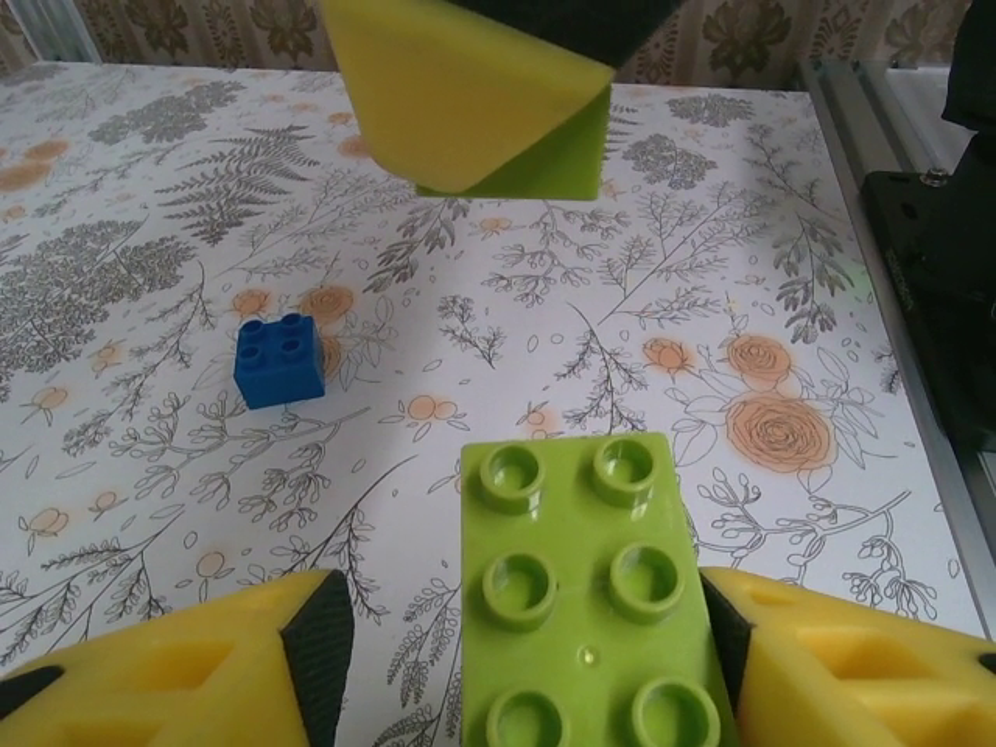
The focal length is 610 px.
Were the blue brick seen at [277, 354] exchanged with an item placed at the very middle of the picture, in which direction, right or left, would the blue brick seen at [277, 354] be carried?
right

Dragging the blue brick seen at [277, 354] to the left in the image: away from the centre or toward the centre?
away from the centre

Would the blue brick seen at [277, 354] need a longer hook than the green duplo block seen at [589, 649] to pull it in to the camera?
yes

In OpenGL-style texture coordinates with v = 0 at the bottom of the image, which has the greater v, the green duplo block seen at [589, 649] or the blue brick seen at [277, 354]?
the blue brick

